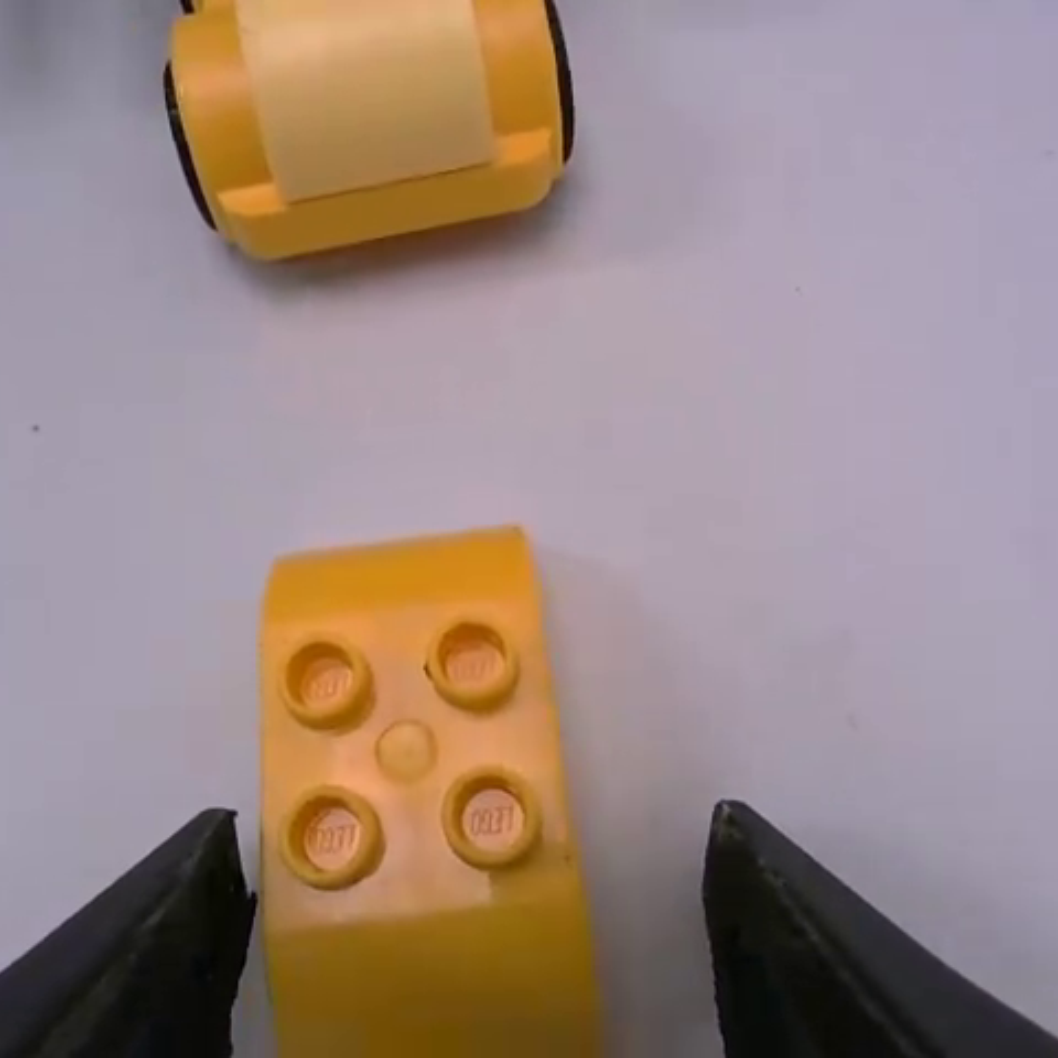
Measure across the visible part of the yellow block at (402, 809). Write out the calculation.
Real size ≈ 3.1 cm
Endpoints: (262, 826), (565, 790)
Apparent size = sqrt((565 - 262)^2 + (826 - 790)^2) = 305 px
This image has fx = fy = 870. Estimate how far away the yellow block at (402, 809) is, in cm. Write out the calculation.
Depth = focal length * real size / apparent size = 870 * 3.1 / 305 = 8.8 cm
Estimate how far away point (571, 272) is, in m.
0.142
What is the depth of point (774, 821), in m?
0.104
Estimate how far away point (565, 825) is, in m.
0.086
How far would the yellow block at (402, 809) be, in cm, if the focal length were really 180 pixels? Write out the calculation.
Depth = focal length * real size / apparent size = 180 * 3.1 / 305 = 1.8 cm
